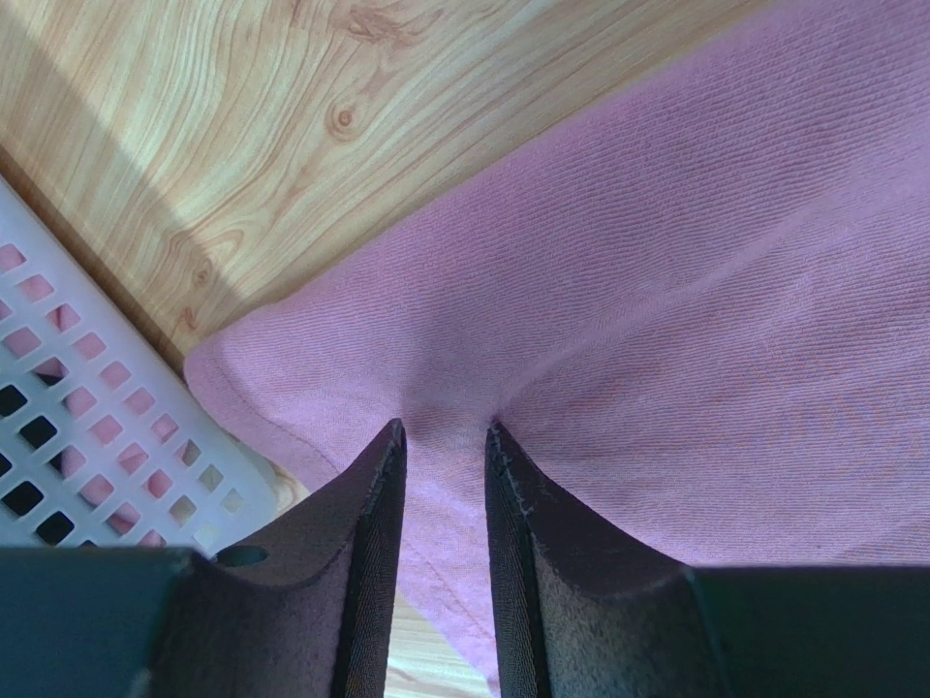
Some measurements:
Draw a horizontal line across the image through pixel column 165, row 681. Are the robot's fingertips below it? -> No.
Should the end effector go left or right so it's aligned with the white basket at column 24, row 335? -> Left.
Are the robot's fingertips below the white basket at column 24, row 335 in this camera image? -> Yes.
